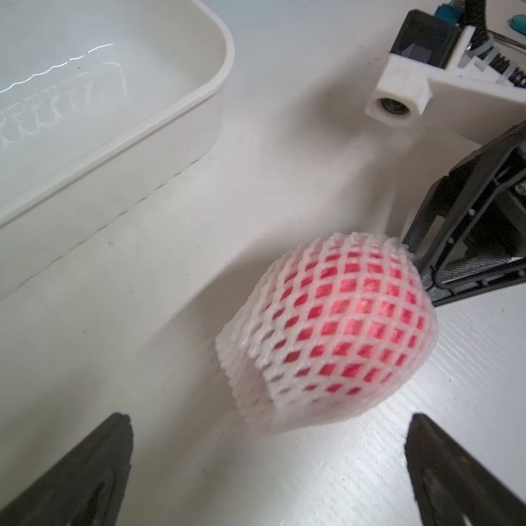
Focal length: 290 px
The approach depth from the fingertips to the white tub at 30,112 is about 17.9 cm.
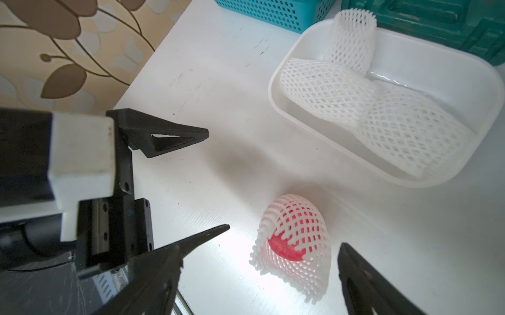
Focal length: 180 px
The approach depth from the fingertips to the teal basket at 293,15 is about 31.8 cm.
